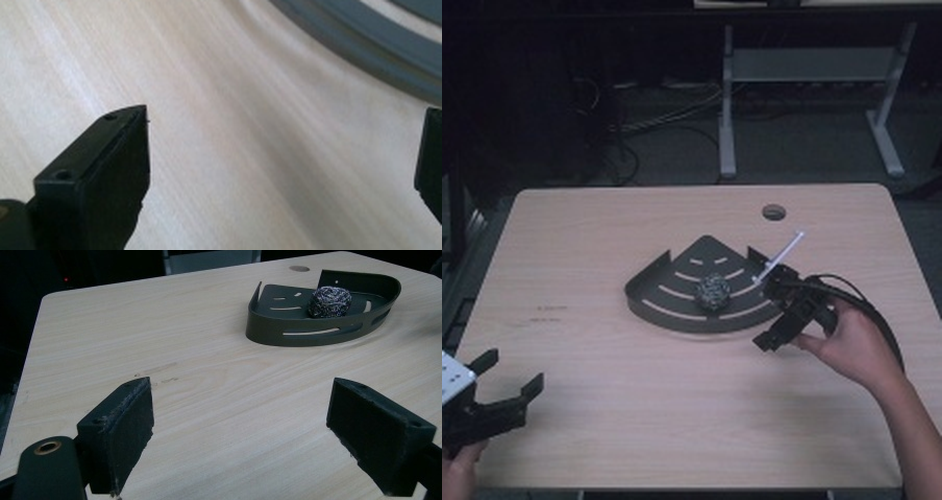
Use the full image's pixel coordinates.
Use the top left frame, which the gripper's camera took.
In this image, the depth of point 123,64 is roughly 18 cm.
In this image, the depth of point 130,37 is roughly 18 cm.
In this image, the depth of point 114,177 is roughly 8 cm.
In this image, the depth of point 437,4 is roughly 16 cm.
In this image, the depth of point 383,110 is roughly 17 cm.
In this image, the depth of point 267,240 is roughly 17 cm.
